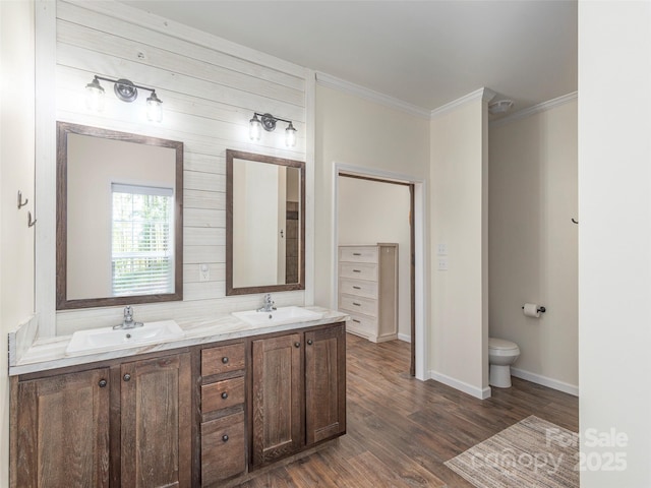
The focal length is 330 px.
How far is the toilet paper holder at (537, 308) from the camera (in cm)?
337.9
